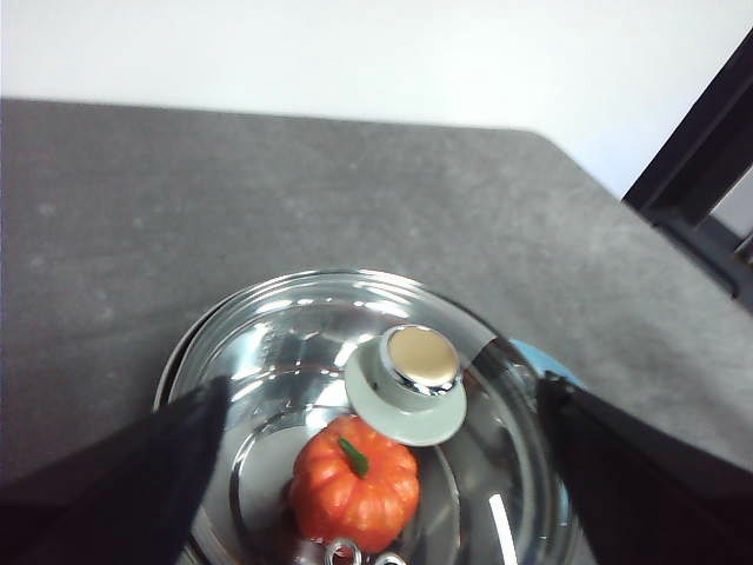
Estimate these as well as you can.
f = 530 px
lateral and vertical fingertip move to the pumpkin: left by 0.7 inches and down by 6.0 inches
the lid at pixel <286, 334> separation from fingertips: 10.1 inches
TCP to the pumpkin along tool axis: 5.5 inches
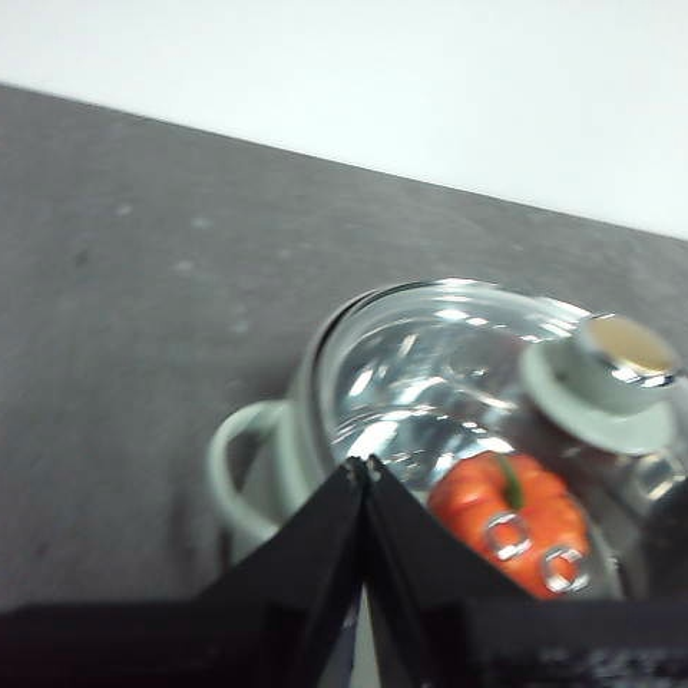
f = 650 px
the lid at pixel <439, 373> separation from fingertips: 10.7 inches
